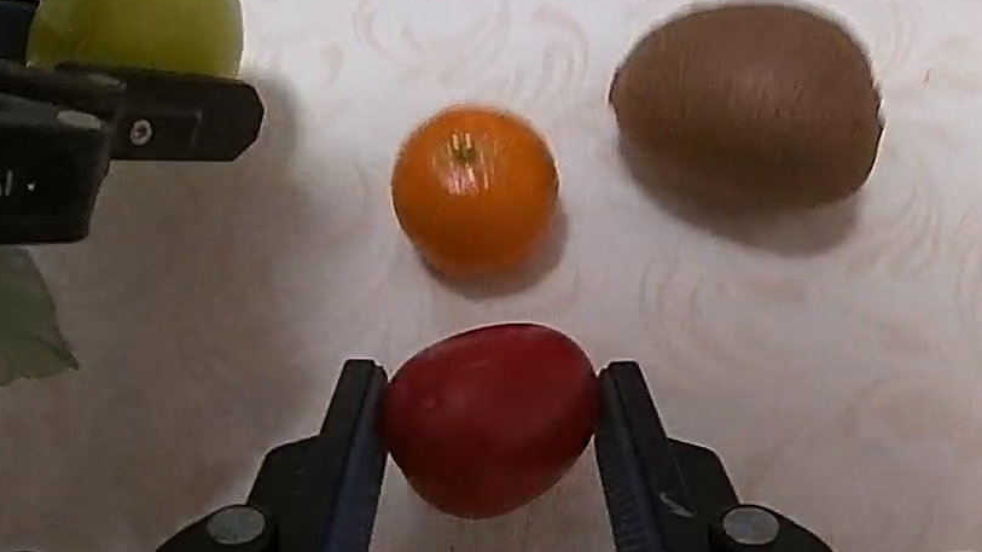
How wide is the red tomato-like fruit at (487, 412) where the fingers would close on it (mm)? 34 mm wide.
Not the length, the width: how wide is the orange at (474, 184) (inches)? About 1.4 in.
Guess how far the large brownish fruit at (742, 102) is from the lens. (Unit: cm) Roughly 14.8 cm from the viewpoint.
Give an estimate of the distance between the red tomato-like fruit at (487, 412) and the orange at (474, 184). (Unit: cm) It comes to 5.8 cm.
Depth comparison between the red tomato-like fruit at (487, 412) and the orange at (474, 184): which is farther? The farther one is the orange.
